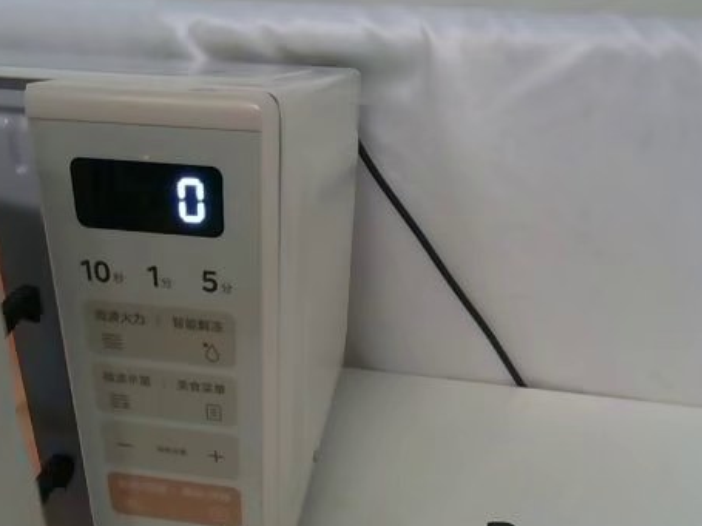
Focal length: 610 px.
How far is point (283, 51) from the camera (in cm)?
44.6
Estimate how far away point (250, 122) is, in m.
0.190
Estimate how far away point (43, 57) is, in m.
0.455
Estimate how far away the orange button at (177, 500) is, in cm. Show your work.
Physical size: about 5.9 cm
Endpoints: (109, 492), (241, 509)
Size in pixels = sqrt((241 - 109)^2 + (509 - 492)^2) = 133 px
Depth = focal length * physical size / size in pixels = 610 * 5.9 / 133 = 27.1 cm
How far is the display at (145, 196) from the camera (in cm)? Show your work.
Physical size: about 5.2 cm
Endpoints: (72, 191), (221, 202)
Size in pixels = sqrt((221 - 72)^2 + (202 - 191)^2) = 149 px
Depth = focal length * physical size / size in pixels = 610 * 5.2 / 149 = 21.3 cm
